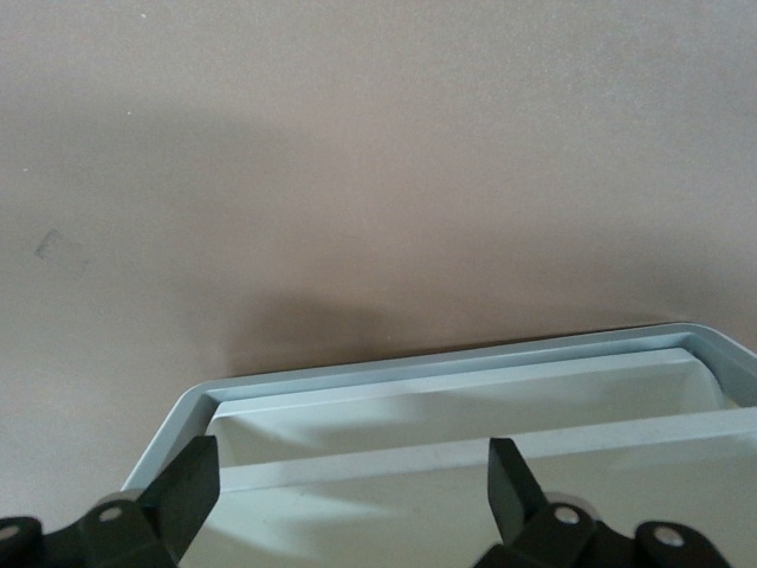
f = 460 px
I need to know whether the drawer @ [473, 361] is less than 40 millimetres from the hand's fingertips. Reply YES or NO.
Answer: NO
